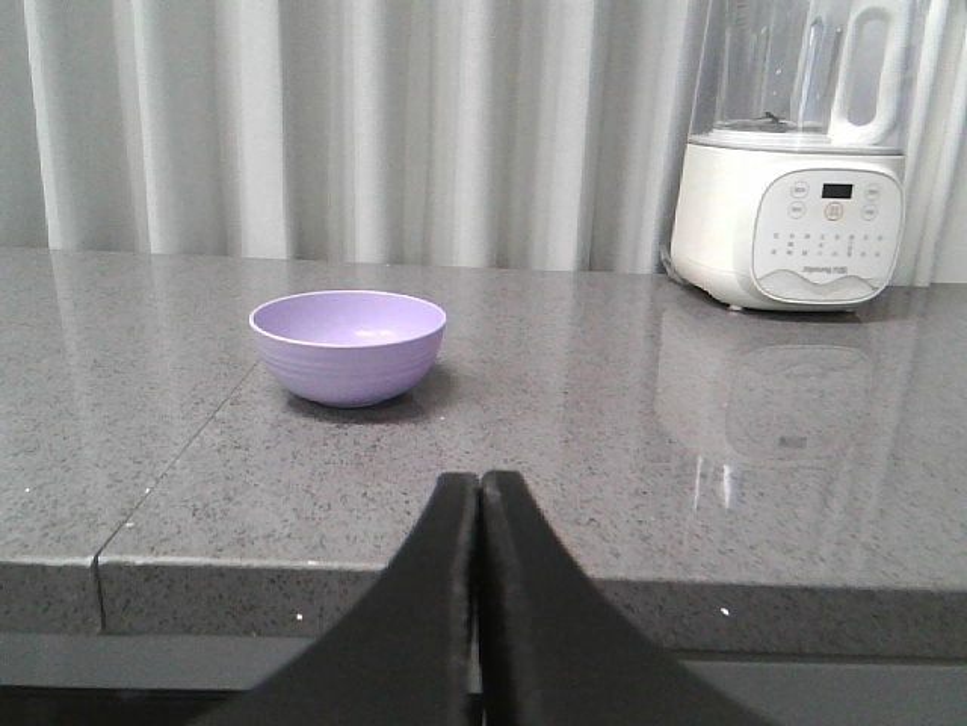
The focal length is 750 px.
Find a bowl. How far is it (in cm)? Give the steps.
Location: (348, 348)
Endpoints: (259, 348), (438, 348)
Apparent span = 438 - 259 = 179 px
True span ≈ 11.6 cm
Depth = focal length · true span / apparent span = 750 · 11.6 / 179 = 48.6 cm
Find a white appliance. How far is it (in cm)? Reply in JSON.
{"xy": [790, 195], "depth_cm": 72.9}
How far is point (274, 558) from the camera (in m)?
0.350
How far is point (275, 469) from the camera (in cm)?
43.1
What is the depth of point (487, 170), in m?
0.938
